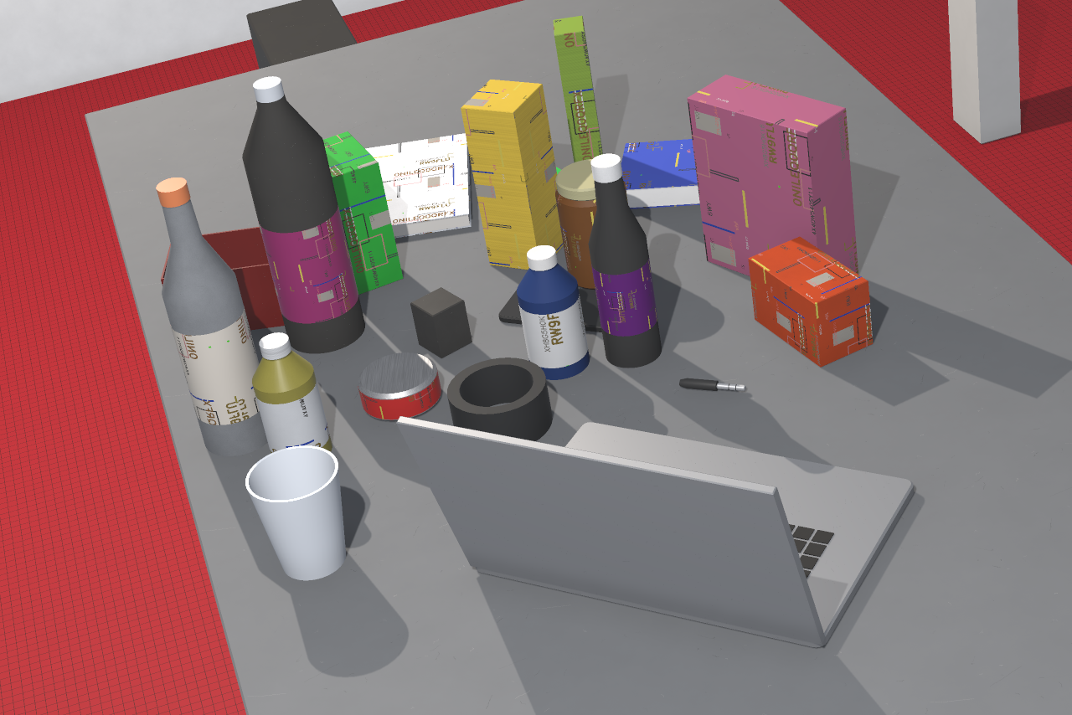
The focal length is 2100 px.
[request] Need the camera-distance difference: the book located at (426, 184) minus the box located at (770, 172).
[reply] 0.37 metres
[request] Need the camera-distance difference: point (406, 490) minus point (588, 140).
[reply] -0.44 metres
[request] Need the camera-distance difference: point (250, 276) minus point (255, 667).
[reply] 0.46 metres
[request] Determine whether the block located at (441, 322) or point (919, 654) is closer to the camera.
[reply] point (919, 654)
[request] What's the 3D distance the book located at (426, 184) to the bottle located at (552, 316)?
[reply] 0.48 metres
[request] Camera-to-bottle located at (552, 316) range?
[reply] 2.16 metres
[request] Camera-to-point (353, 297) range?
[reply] 2.32 metres
